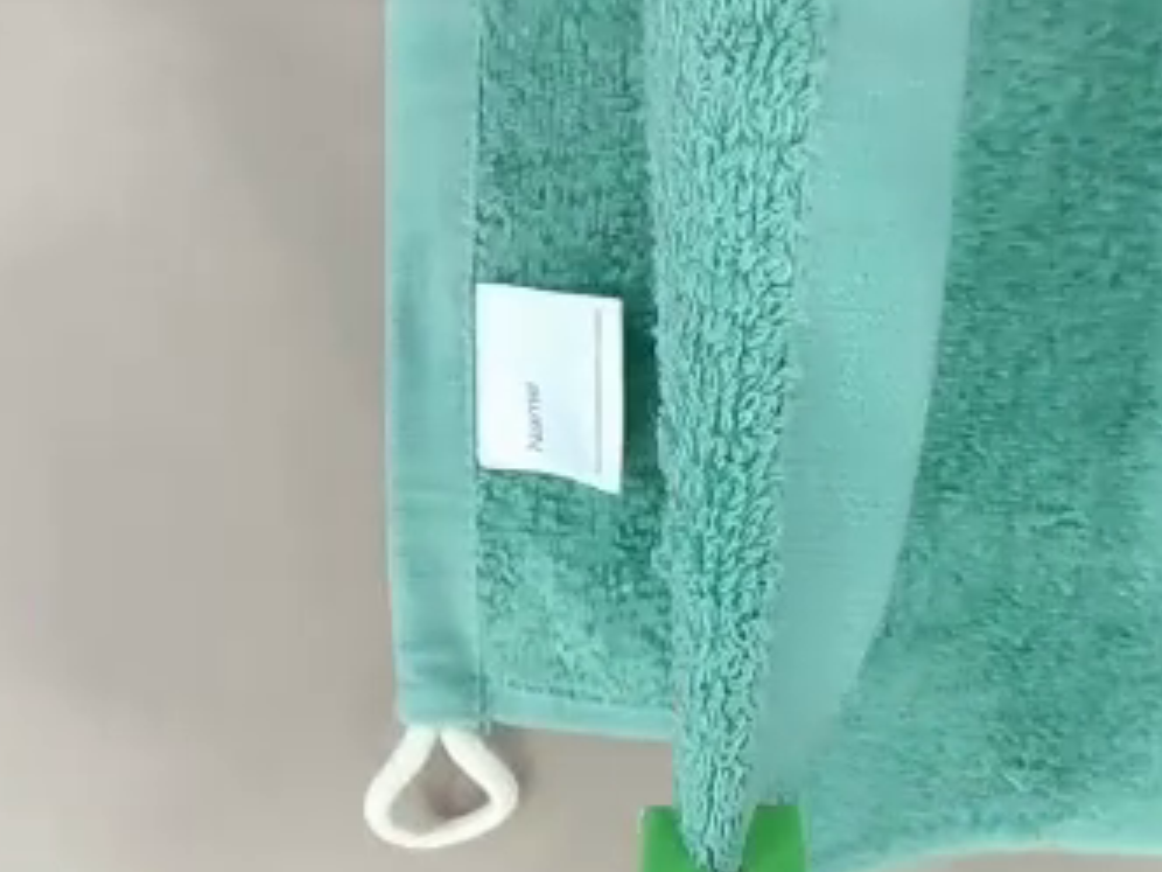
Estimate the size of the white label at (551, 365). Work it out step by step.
True size: about 3.1 cm
Endpoints: (551, 292), (551, 474)
Size in pixels = 474 - 292 = 182 px
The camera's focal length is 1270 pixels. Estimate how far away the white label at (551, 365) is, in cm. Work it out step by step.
Depth = focal length * true size / size in pixels = 1270 * 3.1 / 182 = 21.6 cm
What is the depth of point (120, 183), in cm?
21.2
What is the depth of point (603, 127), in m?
0.194
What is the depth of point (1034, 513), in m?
0.206
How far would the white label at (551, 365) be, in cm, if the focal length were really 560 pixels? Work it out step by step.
Depth = focal length * true size / size in pixels = 560 * 3.1 / 182 = 9.5 cm
